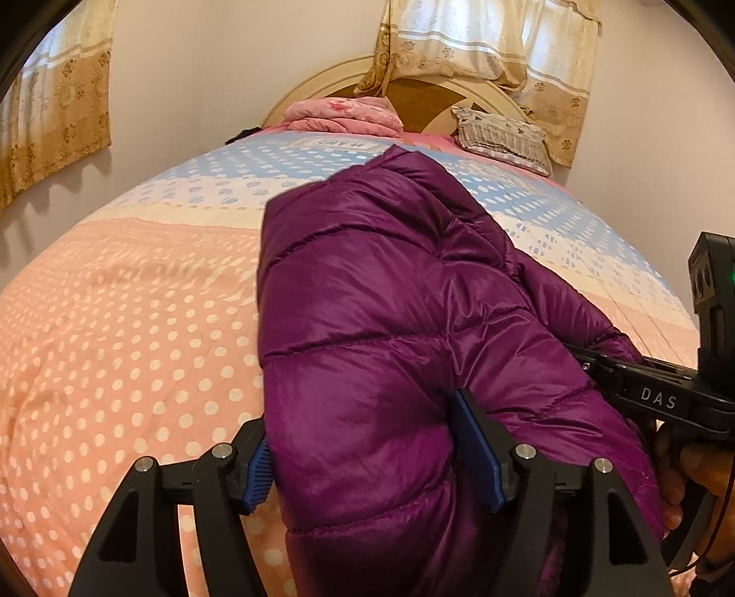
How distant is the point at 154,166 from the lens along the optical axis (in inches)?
50.49

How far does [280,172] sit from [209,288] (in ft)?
1.427

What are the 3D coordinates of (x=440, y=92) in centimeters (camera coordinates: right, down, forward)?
(43.4, -126.8, 140.9)

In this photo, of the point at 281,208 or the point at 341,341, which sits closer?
the point at 341,341

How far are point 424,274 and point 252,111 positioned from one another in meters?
2.121

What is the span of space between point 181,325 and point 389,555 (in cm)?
23.3

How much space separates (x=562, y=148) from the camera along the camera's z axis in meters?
1.444

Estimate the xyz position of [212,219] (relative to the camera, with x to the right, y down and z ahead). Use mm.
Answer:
(-234, -123, 386)

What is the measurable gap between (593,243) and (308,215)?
0.749 meters

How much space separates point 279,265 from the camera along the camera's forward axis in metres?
0.129

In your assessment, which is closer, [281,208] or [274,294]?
[274,294]

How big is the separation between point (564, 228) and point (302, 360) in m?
0.748

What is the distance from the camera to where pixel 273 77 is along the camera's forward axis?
4.728 feet

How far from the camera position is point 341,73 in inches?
55.52

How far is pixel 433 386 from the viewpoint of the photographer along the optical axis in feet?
0.346

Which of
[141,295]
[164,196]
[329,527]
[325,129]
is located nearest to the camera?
[329,527]

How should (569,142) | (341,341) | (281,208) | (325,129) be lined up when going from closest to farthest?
1. (341,341)
2. (281,208)
3. (325,129)
4. (569,142)

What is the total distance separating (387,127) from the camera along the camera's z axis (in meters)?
1.248

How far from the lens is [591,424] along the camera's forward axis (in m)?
0.093

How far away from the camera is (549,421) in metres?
0.101

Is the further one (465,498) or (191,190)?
(191,190)

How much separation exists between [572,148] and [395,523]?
2236mm

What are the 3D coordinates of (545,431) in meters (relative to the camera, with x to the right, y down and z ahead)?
(0.077, 0.056, 0.098)
